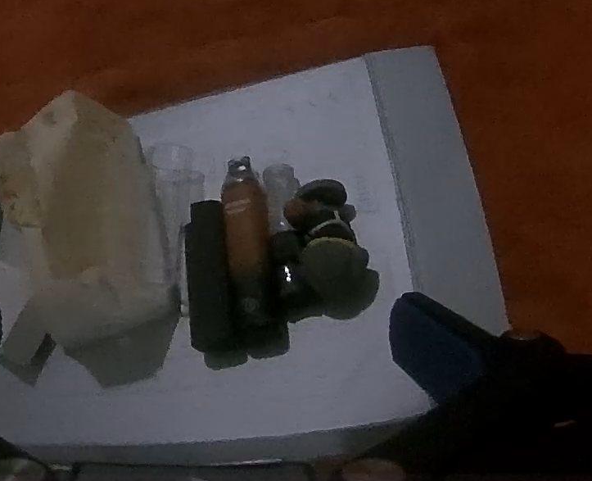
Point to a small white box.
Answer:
(18, 324)

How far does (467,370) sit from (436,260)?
0.252m

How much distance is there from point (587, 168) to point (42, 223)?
0.319 metres

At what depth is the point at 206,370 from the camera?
0.350m

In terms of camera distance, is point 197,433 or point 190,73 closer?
point 197,433

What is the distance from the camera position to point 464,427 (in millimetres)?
73

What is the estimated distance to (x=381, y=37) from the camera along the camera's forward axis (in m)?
0.407

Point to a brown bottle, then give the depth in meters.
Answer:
(247, 238), 0.352 meters

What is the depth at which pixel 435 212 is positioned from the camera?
35.3cm

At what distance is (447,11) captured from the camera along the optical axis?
0.397 meters

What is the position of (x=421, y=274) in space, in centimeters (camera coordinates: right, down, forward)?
(7.1, 2.0, 34.1)

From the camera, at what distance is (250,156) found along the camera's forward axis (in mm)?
396

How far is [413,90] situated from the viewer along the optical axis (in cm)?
38.4

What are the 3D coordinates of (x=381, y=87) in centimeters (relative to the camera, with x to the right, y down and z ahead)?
(5.7, -9.8, 39.1)

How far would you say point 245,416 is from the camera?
33.4cm

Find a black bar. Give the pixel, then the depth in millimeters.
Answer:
(210,275), 349 millimeters

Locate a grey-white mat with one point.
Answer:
(411, 128)

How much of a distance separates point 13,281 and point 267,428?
0.682 ft

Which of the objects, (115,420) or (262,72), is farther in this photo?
(262,72)

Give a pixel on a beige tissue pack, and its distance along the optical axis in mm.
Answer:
[92,226], 330 mm

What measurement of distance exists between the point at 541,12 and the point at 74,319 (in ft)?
1.185

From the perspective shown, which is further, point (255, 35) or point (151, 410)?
point (255, 35)
